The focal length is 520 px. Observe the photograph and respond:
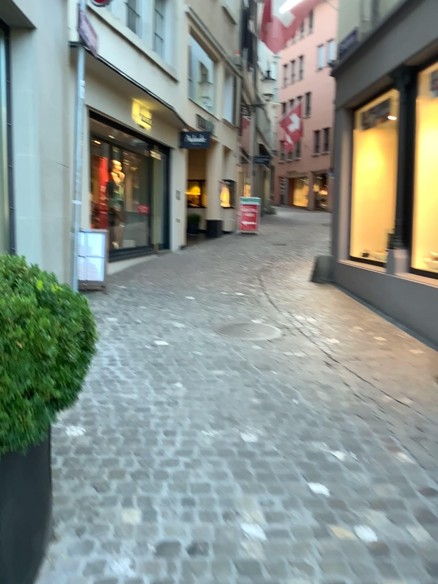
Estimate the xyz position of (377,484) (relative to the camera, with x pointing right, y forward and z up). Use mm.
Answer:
(775, 2561, -940)

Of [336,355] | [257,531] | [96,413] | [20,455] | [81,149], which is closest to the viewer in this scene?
[20,455]

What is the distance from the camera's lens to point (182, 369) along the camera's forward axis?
4122mm

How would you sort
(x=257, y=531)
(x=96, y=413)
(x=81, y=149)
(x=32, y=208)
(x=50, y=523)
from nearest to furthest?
(x=50, y=523) < (x=257, y=531) < (x=96, y=413) < (x=32, y=208) < (x=81, y=149)

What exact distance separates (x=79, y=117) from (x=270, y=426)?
113 inches

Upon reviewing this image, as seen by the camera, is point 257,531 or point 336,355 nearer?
point 257,531

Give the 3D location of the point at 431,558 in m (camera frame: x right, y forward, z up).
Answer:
(0.82, 2.04, -1.03)

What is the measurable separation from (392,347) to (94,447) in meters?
3.16

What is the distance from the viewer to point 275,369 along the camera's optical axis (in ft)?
13.9

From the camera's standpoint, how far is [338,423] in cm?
325

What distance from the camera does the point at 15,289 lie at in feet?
5.11

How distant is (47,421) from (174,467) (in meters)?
1.30

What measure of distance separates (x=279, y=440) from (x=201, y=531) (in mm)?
946

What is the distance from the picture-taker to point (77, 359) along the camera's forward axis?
62.9 inches

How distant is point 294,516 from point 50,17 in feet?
12.0

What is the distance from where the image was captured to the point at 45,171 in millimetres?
3905

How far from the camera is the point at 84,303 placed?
1659mm

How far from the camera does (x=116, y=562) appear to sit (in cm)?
194

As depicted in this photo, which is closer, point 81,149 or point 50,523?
point 50,523

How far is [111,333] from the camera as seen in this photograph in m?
5.00

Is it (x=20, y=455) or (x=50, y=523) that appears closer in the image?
(x=20, y=455)

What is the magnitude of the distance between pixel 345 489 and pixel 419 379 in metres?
1.88

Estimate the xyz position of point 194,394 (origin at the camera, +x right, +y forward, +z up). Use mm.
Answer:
(-170, 3618, -707)
